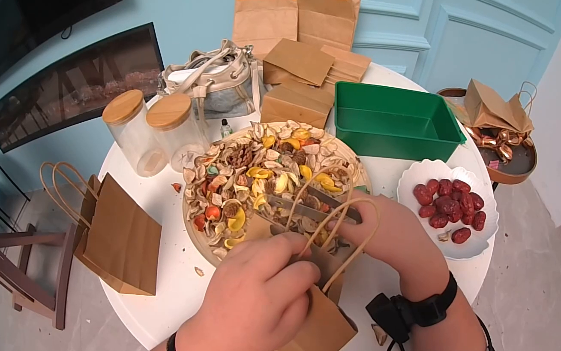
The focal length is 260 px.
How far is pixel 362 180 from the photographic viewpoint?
1.316 feet

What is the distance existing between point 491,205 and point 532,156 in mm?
646

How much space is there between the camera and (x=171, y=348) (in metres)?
0.20

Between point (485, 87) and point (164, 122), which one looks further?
point (485, 87)

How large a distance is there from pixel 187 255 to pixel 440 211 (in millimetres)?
400

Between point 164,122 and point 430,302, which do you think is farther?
point 164,122

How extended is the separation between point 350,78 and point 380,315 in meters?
0.54

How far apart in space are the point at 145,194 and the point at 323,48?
0.58m

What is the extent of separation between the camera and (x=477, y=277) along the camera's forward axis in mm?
313

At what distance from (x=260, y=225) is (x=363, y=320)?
0.646 ft

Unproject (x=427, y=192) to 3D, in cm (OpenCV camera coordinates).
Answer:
(23.5, 2.7, 37.7)

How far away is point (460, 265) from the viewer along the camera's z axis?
32.5 cm

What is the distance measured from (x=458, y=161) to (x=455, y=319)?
14.69 inches

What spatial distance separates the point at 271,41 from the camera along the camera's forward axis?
0.73m

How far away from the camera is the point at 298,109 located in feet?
1.52

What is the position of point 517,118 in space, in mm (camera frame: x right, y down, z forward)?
(788, -205, 603)

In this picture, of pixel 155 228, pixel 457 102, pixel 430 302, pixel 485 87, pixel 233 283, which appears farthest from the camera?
pixel 457 102

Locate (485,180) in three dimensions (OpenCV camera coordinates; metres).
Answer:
(0.419, 0.009, 0.422)

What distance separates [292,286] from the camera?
0.18 meters

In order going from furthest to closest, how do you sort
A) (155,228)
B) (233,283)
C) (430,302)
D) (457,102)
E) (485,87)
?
(457,102) > (485,87) > (155,228) > (430,302) > (233,283)

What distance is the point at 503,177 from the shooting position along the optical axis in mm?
589

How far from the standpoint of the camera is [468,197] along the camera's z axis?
13.63 inches
